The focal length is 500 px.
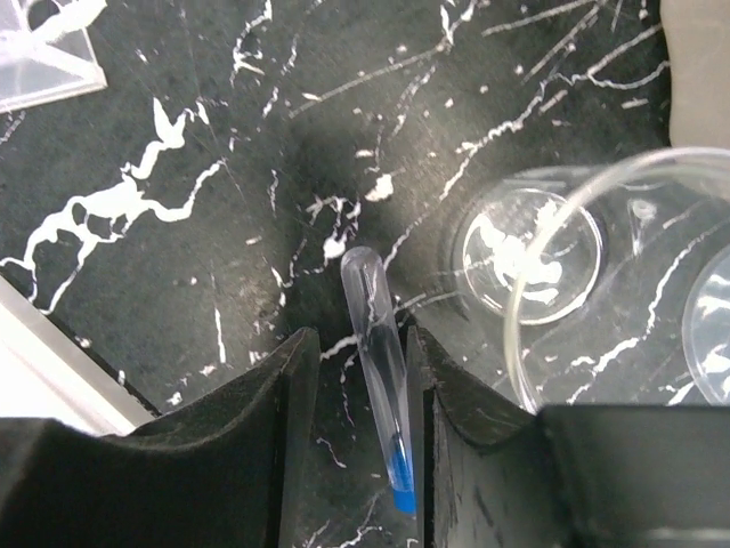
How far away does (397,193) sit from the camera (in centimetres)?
14.5

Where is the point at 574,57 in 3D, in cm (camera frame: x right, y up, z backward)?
(5.9, 6.1, -13.8)

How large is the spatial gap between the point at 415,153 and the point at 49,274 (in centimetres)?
11.3

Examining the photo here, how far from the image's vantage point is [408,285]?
0.150 metres

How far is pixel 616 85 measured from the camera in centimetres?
13.9

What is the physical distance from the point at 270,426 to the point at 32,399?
0.096 metres

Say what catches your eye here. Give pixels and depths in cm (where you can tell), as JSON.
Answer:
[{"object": "blue-capped vial", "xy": [379, 331], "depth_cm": 15.2}, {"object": "clear beaker", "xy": [528, 254]}]

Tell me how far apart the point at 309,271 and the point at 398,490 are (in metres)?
0.079

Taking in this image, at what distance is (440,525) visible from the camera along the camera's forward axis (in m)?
0.076

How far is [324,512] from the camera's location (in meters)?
0.165

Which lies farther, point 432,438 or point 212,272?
point 212,272

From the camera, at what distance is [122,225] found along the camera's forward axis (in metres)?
0.146

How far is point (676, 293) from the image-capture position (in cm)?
15.1

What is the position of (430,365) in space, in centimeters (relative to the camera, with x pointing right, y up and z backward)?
(1.4, -2.0, -10.5)

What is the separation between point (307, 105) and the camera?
14.0cm

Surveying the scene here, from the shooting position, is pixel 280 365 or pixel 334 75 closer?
pixel 280 365

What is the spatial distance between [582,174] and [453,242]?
1.70 inches

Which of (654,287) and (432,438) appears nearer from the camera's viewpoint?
(432,438)
